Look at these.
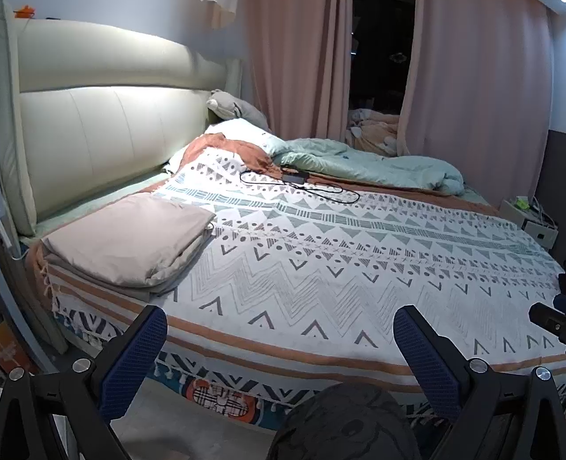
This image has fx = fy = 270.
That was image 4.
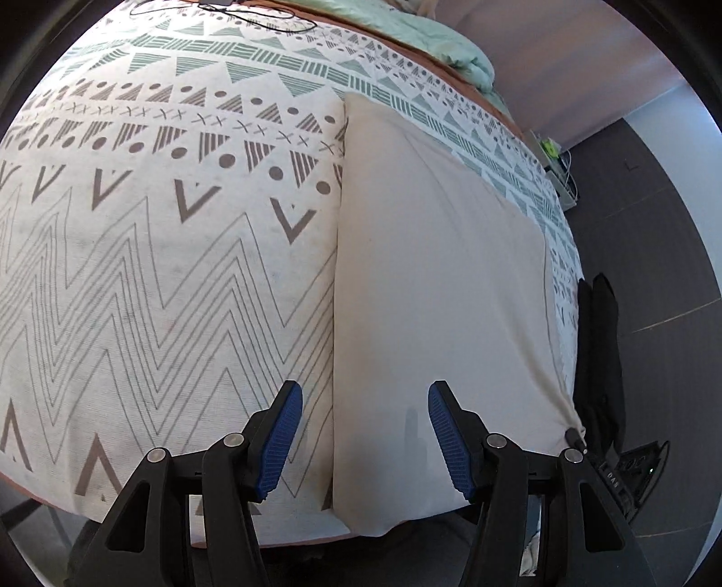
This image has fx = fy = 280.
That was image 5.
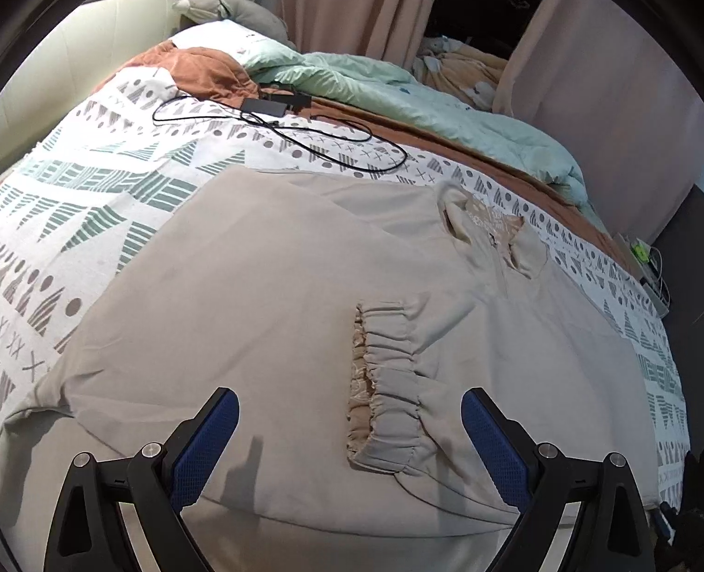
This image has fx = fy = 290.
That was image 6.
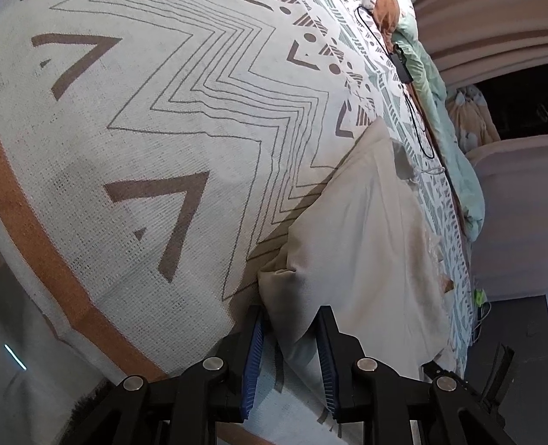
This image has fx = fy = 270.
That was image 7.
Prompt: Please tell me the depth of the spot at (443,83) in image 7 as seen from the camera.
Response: 103.2 centimeters

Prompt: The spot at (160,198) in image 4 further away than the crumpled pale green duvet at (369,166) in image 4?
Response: no

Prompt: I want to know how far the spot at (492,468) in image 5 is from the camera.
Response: 6.6 centimeters

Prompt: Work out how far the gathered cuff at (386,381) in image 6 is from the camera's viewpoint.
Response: 15.6 centimeters

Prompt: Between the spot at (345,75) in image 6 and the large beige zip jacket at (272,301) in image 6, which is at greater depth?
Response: the spot at (345,75) in image 6

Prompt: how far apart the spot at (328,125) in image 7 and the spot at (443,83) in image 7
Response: 133.1 centimeters

